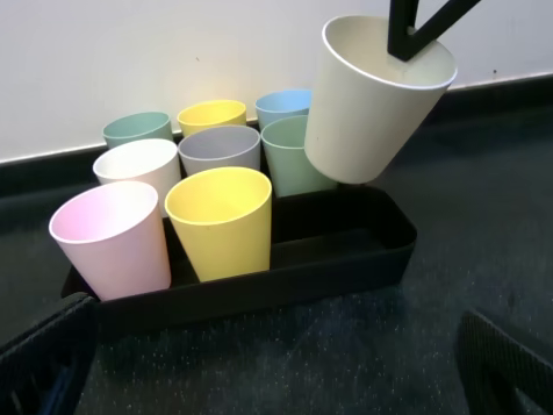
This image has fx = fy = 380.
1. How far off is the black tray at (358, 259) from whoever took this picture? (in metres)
0.265 m
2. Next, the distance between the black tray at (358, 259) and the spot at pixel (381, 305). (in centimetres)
4.2 cm
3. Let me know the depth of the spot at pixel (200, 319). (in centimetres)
27.5 cm
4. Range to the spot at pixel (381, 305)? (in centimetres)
27.8 cm
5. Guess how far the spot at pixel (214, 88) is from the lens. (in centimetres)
45.5 cm
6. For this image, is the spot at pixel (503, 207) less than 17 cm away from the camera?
No
